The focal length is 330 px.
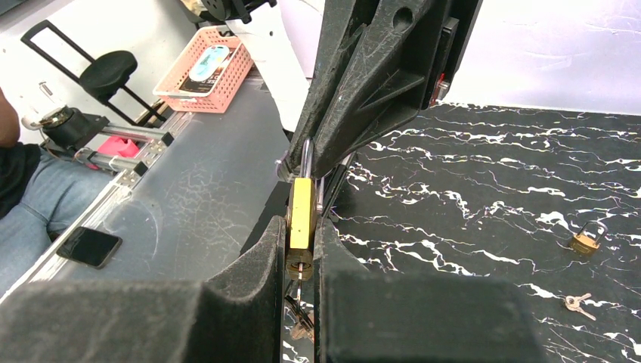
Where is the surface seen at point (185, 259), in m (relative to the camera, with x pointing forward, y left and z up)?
(0.629, 0.261, -0.143)

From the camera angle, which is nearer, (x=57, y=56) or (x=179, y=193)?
(x=179, y=193)

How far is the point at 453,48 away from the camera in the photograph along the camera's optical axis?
0.170 meters

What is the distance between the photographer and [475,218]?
1.760ft

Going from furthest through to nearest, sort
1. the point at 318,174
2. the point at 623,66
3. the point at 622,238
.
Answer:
1. the point at 623,66
2. the point at 622,238
3. the point at 318,174

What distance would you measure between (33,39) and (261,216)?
1.773 m

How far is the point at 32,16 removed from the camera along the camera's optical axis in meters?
1.658

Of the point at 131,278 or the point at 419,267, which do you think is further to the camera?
the point at 131,278

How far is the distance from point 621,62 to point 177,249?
892 mm

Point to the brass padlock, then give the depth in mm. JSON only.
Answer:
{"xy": [301, 215], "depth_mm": 126}

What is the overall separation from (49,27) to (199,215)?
168.9 cm

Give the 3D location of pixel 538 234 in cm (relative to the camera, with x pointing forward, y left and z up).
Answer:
(49.6, -33.2, -7.6)

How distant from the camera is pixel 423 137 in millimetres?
675

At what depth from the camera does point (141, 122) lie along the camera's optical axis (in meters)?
2.165

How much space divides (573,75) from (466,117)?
8.04 inches

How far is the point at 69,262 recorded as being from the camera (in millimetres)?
699

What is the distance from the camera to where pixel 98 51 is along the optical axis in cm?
196.1

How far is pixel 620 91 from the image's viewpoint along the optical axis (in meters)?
0.612
